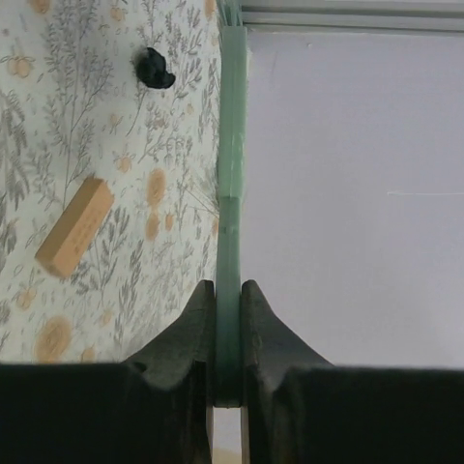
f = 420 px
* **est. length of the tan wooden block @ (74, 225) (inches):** 3.1
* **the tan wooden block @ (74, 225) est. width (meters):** 0.027
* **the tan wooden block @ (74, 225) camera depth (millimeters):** 292
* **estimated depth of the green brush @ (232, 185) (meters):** 0.158
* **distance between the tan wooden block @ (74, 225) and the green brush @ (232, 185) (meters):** 0.173
